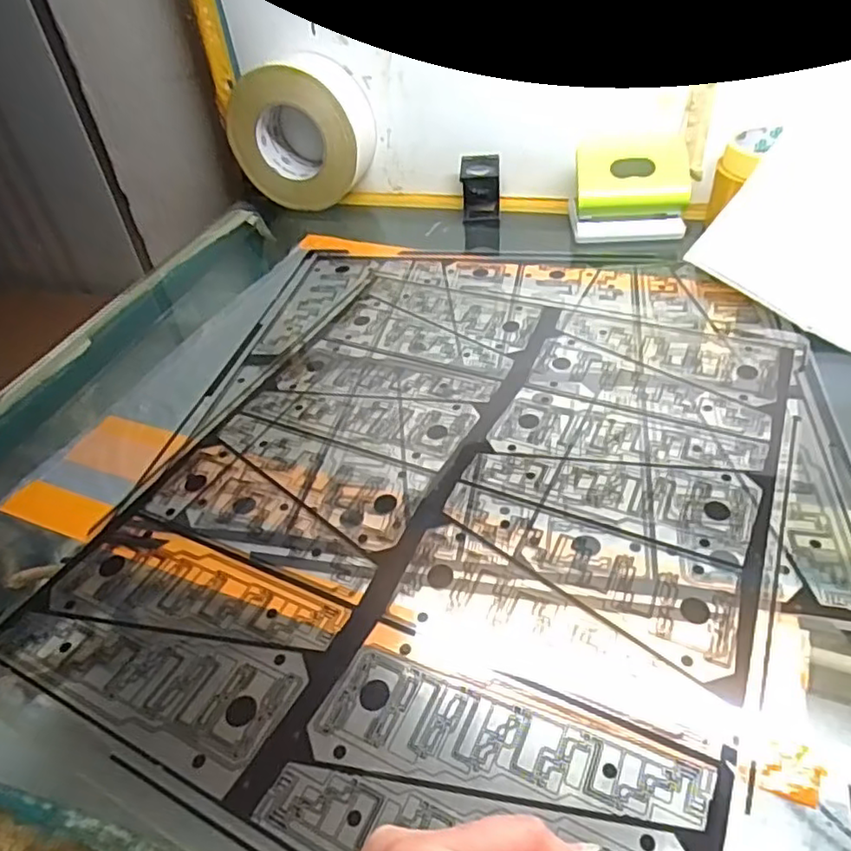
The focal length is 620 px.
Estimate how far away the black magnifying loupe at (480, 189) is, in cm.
63.1
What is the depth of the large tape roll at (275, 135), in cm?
65.3
